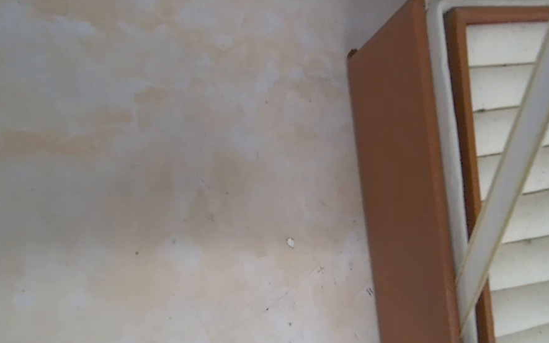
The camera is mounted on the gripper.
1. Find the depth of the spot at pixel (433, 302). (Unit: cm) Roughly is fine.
14 cm
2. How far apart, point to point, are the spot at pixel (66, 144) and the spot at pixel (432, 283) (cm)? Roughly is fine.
15 cm
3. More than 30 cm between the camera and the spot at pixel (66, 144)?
no
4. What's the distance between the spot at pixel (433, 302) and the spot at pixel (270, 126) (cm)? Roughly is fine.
10 cm
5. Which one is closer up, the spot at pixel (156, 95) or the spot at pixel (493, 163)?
the spot at pixel (493, 163)
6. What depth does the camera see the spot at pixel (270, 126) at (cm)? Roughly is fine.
19 cm
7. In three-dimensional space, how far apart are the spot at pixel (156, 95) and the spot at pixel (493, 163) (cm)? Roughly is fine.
13 cm
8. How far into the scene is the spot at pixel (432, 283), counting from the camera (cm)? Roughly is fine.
14 cm
